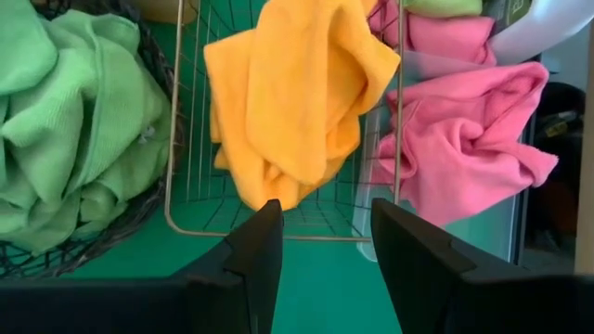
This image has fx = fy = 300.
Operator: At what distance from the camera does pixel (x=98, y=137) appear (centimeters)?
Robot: 26.6 centimeters.
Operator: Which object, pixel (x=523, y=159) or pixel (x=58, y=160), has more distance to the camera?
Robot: Pixel (x=523, y=159).
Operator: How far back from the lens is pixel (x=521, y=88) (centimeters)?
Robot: 35.2 centimeters.
